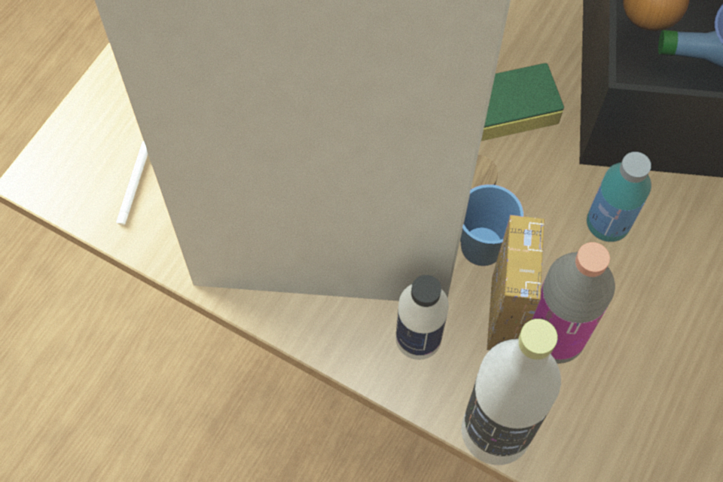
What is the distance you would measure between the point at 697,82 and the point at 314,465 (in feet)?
2.786

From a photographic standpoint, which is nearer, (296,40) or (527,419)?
(296,40)

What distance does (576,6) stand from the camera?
1430 mm

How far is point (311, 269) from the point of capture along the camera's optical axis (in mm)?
1194

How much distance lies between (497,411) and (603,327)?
0.911 feet

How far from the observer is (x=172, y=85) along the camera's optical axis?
87.7cm

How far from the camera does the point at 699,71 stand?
138.7cm

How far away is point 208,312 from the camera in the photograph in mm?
1255

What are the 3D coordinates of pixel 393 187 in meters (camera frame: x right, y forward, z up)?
(0.029, 1.007, 0.048)

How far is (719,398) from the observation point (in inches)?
47.77

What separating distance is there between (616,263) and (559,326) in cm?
18.5

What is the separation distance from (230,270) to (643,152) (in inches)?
19.60

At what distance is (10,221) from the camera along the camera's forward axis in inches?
77.25

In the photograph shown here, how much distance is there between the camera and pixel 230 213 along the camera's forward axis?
1083 millimetres

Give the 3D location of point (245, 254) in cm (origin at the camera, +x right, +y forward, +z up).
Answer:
(-12.3, 117.3, -1.5)

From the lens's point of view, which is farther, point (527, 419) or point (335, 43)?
point (527, 419)

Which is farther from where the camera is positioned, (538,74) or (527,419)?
(538,74)
